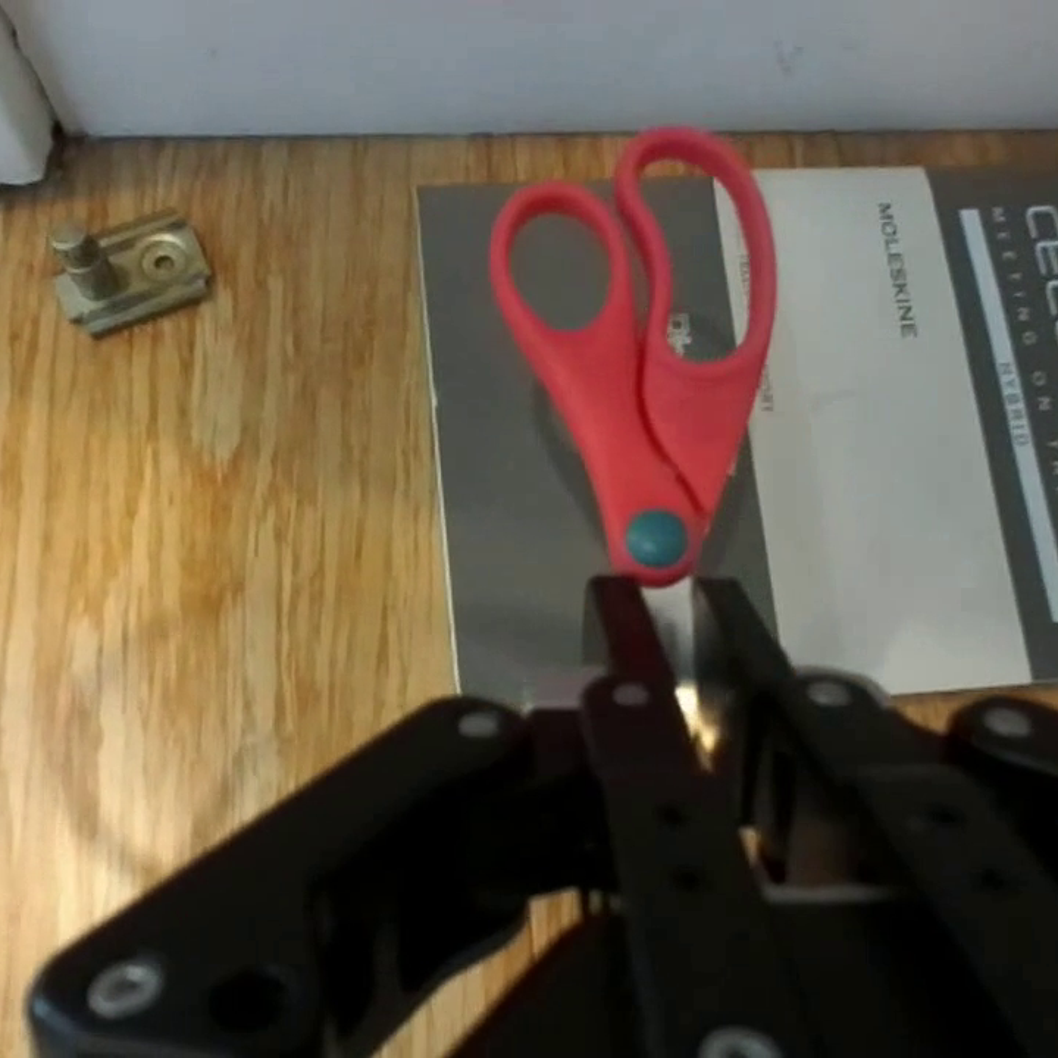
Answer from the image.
Q1. A pointer held at the grey-and-white notebook should indicate the scissors. Which way in the image does it aim horizontally, right or left?
A1. left

Q2. With y measured upward from the image's bottom edge, is the y of the scissors greater than the y of the grey-and-white notebook?
A2. yes

Q3. Which side of the photo, top or bottom, should a crop start from so that the grey-and-white notebook disappears before the scissors?
A3. bottom

Q4. Which side of the image, right or left, is nearer to the metal fitting?
A4. left

Q5. To carry the scissors over to the grey-and-white notebook, should the arm head toward the left side of the frame?
A5. no

